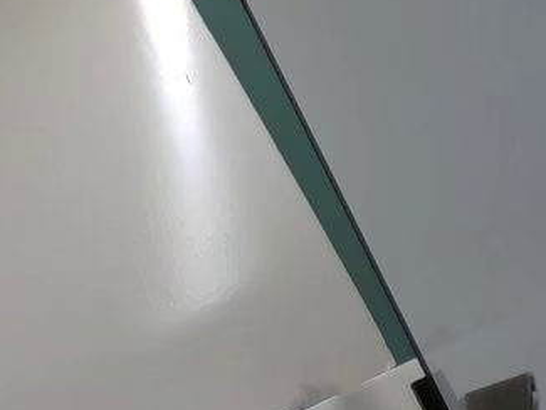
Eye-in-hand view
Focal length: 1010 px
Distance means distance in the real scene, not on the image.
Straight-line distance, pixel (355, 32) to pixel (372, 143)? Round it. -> 0.10 metres
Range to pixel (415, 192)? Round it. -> 0.72 metres
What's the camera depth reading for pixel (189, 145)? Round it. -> 1.27 metres
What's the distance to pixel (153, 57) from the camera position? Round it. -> 1.33 metres
